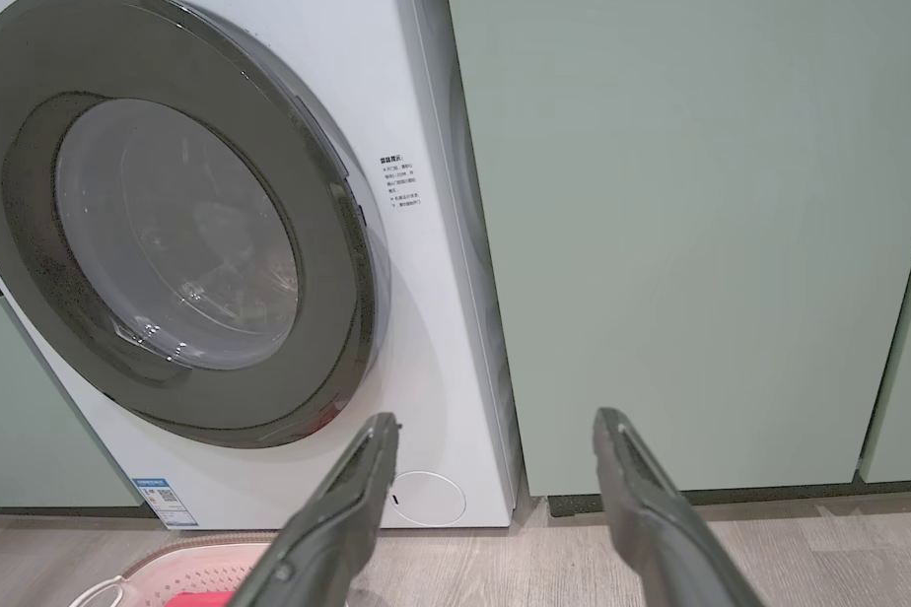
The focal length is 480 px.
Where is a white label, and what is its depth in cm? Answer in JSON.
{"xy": [397, 168], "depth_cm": 46.1}
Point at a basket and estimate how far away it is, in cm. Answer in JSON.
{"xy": [204, 565], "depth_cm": 60.8}
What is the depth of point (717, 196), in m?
0.455
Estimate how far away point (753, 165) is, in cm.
43.9
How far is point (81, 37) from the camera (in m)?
0.413
